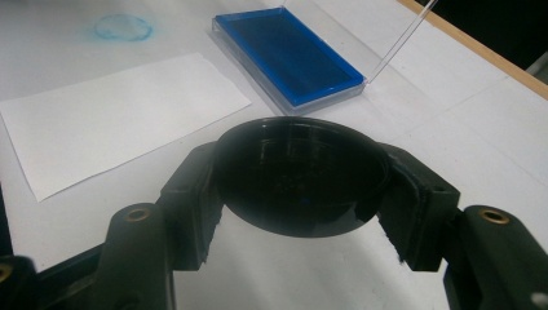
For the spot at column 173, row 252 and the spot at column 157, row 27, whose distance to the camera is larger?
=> the spot at column 157, row 27
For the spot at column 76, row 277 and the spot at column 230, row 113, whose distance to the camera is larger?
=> the spot at column 230, row 113
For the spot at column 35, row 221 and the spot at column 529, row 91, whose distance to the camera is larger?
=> the spot at column 529, row 91
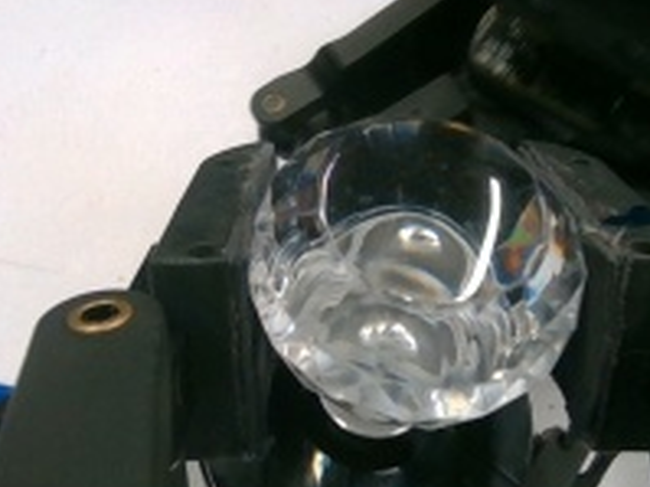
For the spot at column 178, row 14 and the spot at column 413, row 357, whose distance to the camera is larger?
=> the spot at column 178, row 14
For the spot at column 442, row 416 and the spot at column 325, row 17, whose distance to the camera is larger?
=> the spot at column 325, row 17
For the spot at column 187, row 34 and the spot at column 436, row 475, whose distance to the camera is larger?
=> the spot at column 187, row 34
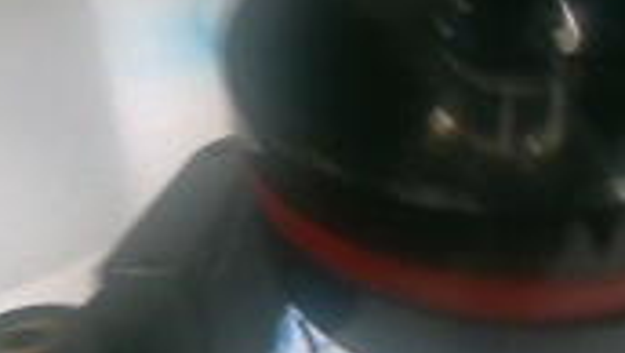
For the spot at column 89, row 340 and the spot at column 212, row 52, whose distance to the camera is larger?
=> the spot at column 212, row 52
